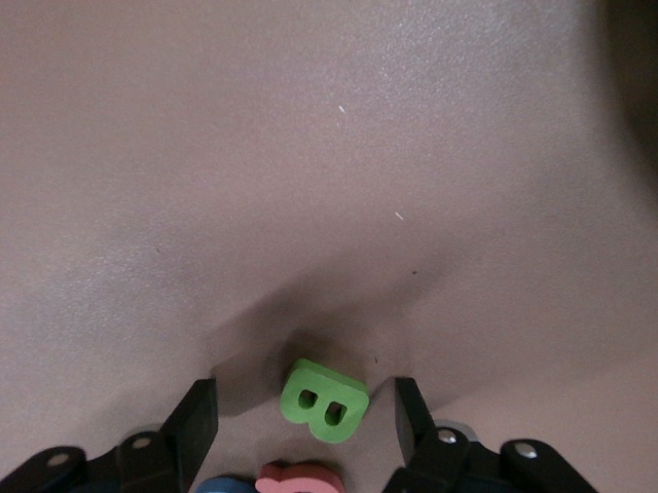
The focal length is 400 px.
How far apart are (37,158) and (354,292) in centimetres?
12.3

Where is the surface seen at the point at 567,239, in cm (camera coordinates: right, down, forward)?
(8.5, -0.3, 14.3)

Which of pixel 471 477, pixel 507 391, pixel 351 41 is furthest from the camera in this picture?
pixel 507 391

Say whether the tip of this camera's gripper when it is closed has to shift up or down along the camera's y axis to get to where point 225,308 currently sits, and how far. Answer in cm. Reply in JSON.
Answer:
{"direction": "up", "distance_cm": 3.7}

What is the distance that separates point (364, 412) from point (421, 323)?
0.04 metres

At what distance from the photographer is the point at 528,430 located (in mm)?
156

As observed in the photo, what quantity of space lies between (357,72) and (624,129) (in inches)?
3.68

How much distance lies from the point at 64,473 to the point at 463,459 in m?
0.10

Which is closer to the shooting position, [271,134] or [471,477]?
[471,477]

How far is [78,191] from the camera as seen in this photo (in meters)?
0.14

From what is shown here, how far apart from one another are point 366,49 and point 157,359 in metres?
0.14

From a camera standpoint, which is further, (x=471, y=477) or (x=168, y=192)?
(x=168, y=192)

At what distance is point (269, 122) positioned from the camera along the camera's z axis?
137 millimetres

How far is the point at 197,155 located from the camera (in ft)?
0.46

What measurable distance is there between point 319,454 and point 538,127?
0.15 m

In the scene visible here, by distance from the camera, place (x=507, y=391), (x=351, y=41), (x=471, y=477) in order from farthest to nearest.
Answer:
(x=507, y=391) > (x=351, y=41) > (x=471, y=477)

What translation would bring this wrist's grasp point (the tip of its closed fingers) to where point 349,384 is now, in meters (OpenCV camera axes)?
(0.017, -0.009, -0.015)

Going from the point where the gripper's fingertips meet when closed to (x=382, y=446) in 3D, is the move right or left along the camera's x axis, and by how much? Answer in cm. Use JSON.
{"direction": "right", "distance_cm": 3.1}

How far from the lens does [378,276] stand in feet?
0.48

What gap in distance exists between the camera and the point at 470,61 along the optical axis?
5.23 inches

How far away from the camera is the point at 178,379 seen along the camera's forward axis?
15.4cm

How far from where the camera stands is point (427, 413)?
0.406ft

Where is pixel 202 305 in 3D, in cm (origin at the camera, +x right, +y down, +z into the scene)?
(-4.8, 2.2, 14.9)

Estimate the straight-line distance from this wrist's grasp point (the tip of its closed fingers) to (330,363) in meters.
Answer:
0.02

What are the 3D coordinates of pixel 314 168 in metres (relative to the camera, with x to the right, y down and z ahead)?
(-0.006, -0.028, 0.140)

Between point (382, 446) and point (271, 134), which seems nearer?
point (271, 134)

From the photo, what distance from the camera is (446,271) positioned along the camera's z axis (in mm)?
145
